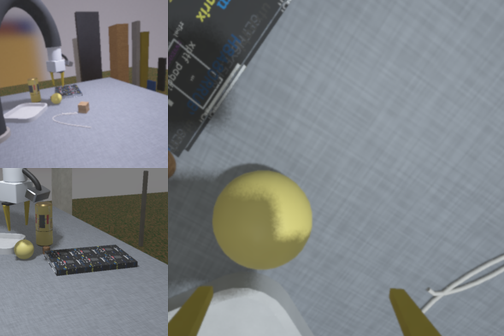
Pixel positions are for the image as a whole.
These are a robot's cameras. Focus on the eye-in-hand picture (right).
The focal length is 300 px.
Prompt: Are my finger tips less than 0.025 m off from the ball located at x=262, y=220? Return a boolean.
Response: False

